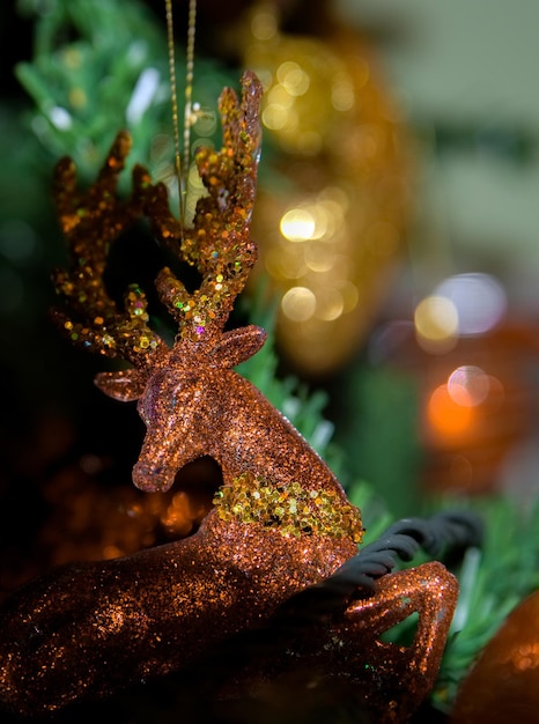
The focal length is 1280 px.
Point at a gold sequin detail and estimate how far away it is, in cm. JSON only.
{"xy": [288, 508], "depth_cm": 19.1}
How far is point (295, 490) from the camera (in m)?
0.192
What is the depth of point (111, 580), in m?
0.186
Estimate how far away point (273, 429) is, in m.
0.195
